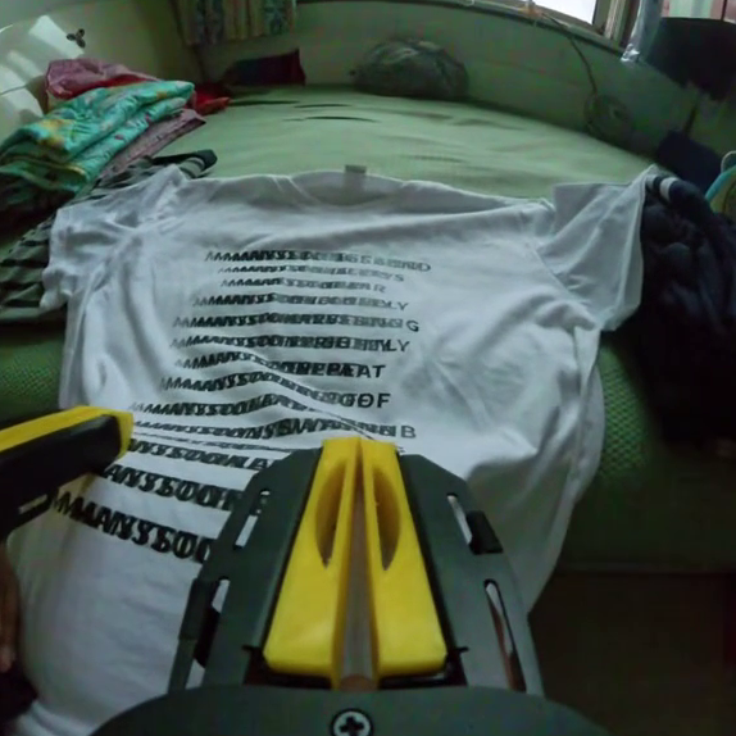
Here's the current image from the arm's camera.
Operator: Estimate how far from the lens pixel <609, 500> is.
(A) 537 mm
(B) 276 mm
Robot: B
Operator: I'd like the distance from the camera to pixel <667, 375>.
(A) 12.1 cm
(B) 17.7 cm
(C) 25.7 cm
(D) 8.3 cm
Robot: C
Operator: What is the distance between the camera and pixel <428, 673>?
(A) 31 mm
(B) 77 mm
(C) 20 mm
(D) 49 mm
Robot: D
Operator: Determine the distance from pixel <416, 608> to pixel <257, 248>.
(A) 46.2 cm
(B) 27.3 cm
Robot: A
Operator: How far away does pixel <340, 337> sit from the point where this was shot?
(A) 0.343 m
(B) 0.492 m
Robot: A
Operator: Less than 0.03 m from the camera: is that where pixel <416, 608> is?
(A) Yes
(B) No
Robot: B
